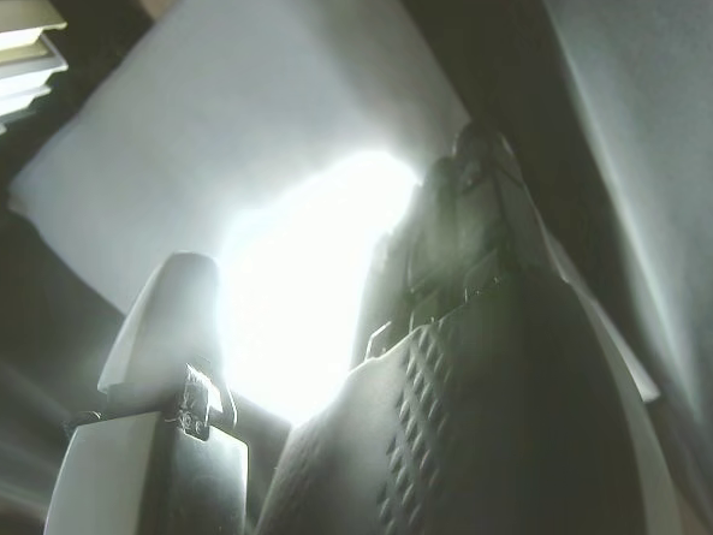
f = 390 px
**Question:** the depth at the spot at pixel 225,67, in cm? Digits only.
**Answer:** 34.9

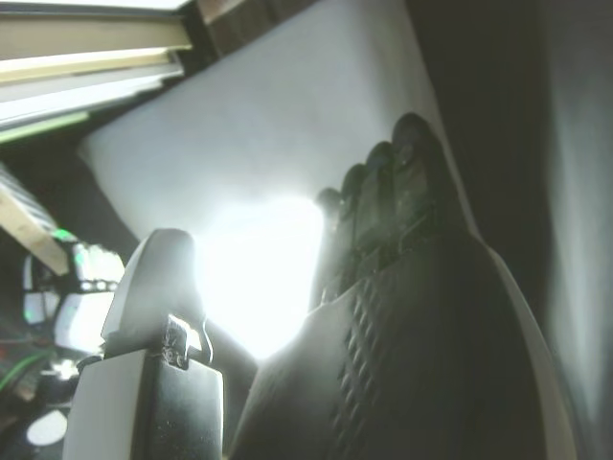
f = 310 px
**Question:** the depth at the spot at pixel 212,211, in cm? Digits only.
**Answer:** 46.6

